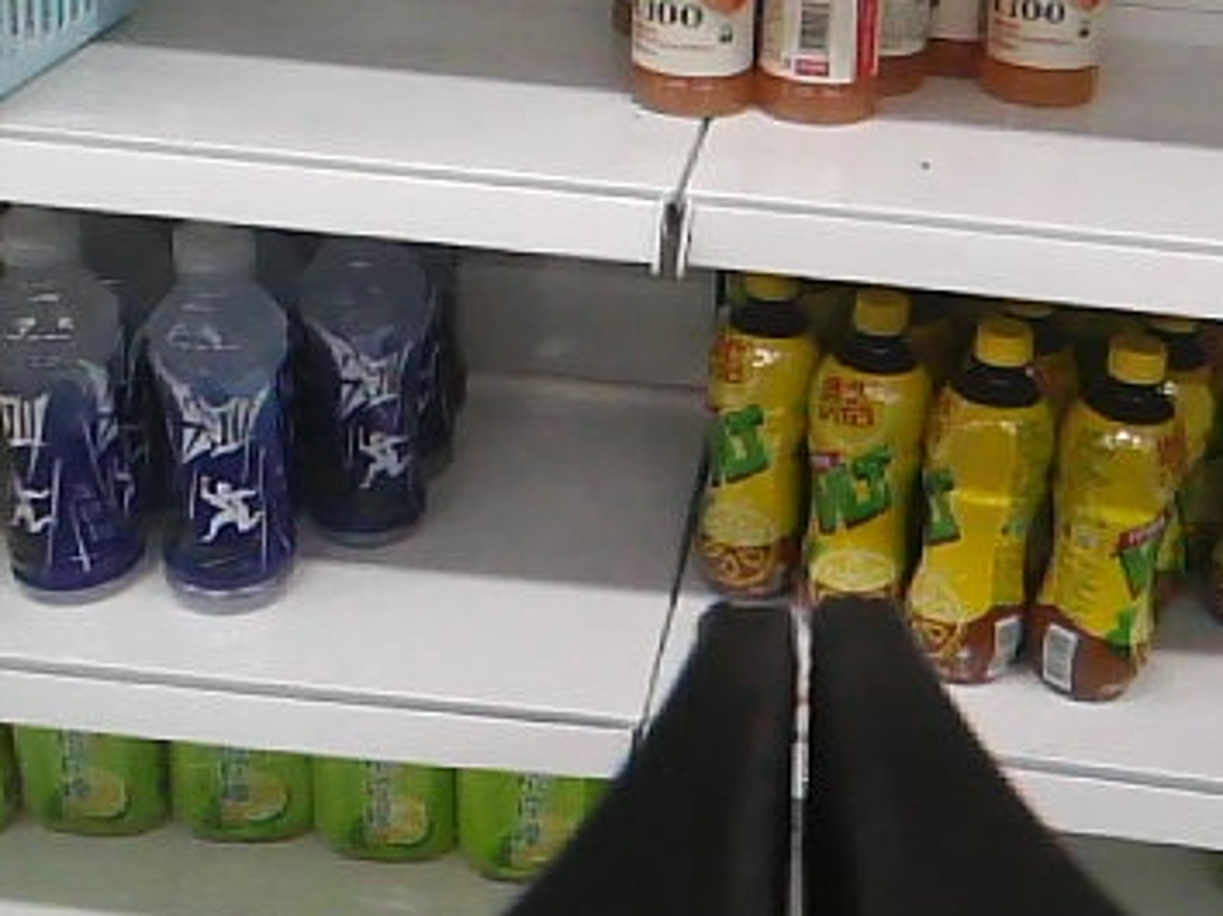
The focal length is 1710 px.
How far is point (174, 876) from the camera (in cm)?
112.2
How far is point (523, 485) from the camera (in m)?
1.106
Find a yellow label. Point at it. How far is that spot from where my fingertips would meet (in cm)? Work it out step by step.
Where the fingertips would meet: at (793, 727), depth ≈ 12.0 cm
Yellow label: at (865, 419), depth ≈ 91.7 cm
Ahead = object depth - fingertip depth = 91.7 - 12.0 = 79.7 cm
Right of the fingertips ≈ 3.9 cm
Down from the fingertips ≈ 3.4 cm
Total distance = √(ahead² + right² + down²) = √(79.7² + 3.9² + 3.4²) = 79.9 cm
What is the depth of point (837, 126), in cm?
87.7
